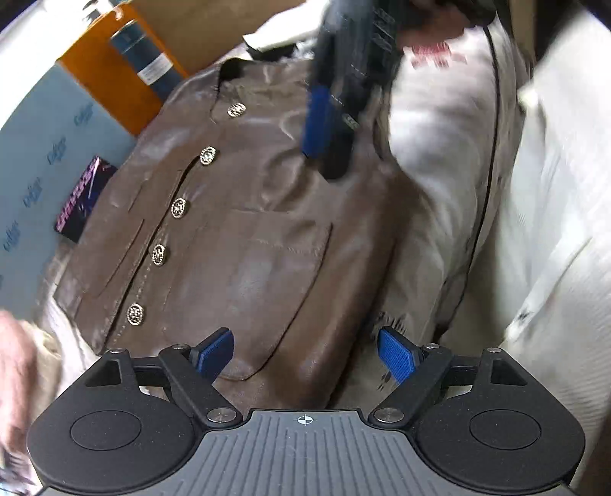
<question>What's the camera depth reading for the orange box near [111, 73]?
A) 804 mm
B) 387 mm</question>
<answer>B) 387 mm</answer>
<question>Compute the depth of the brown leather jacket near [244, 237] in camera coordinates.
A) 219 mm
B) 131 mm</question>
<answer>A) 219 mm</answer>
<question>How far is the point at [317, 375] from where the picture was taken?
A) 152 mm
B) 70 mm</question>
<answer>A) 152 mm</answer>
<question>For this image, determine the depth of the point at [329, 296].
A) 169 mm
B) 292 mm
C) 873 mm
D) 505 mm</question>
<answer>A) 169 mm</answer>
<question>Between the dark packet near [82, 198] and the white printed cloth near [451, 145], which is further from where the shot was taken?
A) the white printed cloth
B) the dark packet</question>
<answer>B) the dark packet</answer>
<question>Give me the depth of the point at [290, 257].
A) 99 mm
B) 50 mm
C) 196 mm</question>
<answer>C) 196 mm</answer>
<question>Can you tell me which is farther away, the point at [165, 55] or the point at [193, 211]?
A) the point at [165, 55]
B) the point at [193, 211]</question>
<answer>A) the point at [165, 55]</answer>
